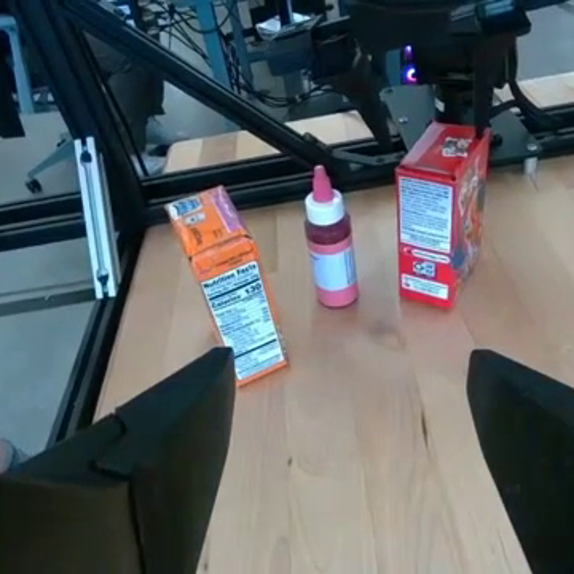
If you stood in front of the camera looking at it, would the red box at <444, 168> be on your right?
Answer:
no
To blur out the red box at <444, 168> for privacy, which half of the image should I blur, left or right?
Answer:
right
